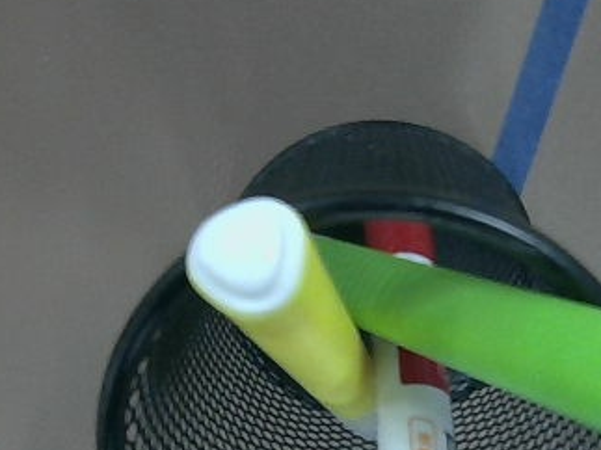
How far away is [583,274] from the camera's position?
0.126m

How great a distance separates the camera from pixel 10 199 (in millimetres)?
229

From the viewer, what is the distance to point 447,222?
125 millimetres

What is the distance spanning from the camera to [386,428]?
6.29 inches

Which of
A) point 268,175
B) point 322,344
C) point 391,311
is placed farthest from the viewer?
point 268,175

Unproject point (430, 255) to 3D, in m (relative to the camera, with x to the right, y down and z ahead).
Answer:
(0.027, 0.006, 0.179)

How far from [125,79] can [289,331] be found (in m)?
0.121

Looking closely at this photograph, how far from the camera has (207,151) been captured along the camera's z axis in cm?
22.1

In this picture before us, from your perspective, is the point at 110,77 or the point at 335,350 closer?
the point at 335,350

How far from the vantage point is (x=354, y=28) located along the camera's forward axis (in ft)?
0.692

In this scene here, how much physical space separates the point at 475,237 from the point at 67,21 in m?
0.132

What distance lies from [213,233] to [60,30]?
0.128m

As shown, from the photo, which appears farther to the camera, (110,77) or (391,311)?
(110,77)

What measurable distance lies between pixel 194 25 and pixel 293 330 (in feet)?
0.386

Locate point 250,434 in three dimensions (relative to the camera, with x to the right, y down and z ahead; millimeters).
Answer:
(-12, 49, 199)

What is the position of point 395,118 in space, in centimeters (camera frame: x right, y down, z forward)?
(2.3, -2.6, 21.5)

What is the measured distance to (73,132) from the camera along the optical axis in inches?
8.78

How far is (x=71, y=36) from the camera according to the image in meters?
0.217

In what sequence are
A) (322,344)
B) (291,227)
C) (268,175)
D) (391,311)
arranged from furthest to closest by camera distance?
(268,175) → (391,311) → (322,344) → (291,227)

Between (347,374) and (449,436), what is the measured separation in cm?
2.7

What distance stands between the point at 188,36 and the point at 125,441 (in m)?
0.109

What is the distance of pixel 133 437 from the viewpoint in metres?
0.144

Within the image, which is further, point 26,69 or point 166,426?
point 26,69
